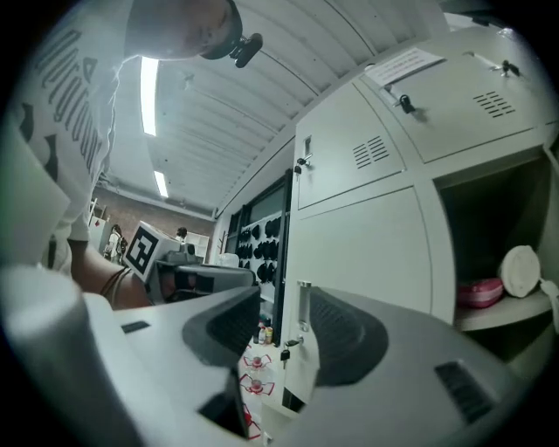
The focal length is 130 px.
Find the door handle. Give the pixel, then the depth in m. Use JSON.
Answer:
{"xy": [304, 306], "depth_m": 0.249}

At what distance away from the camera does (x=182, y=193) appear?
329.1 cm

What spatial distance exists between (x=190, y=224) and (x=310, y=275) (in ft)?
16.044

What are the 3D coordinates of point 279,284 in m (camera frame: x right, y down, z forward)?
(-0.044, 0.675, 1.353)

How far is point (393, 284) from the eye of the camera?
140 mm

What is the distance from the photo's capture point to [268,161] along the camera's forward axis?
1.872m

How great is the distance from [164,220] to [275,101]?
15.157ft

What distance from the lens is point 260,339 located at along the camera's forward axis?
43.76 inches

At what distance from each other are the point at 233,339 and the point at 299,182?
1.251 ft

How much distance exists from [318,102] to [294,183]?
1.384 meters

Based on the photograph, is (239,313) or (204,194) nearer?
(239,313)

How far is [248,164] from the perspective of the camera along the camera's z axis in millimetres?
2259

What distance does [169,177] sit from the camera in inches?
101.09

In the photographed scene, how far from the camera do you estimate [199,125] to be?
4.686 feet

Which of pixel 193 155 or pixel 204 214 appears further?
pixel 204 214

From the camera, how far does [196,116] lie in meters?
1.297

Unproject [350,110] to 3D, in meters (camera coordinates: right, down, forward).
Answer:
(0.185, -0.311, 0.278)

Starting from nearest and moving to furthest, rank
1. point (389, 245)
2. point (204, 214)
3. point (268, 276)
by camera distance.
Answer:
point (389, 245) < point (268, 276) < point (204, 214)
